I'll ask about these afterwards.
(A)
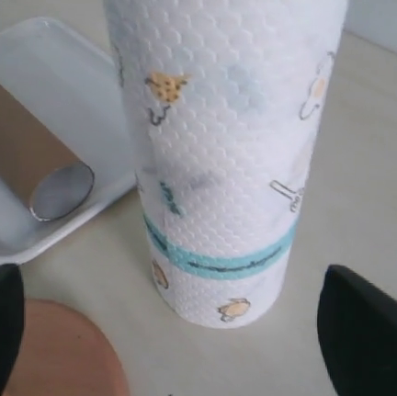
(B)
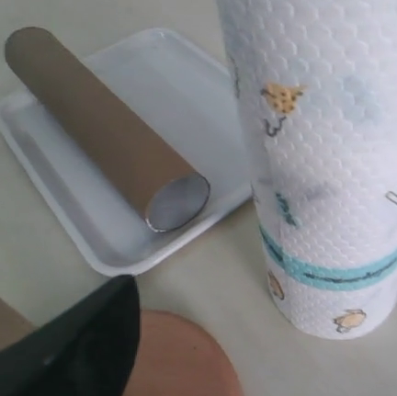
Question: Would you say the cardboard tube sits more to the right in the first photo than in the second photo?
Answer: no

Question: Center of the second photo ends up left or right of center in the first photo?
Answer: left

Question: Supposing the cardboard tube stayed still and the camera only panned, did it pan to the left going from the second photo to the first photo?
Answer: no

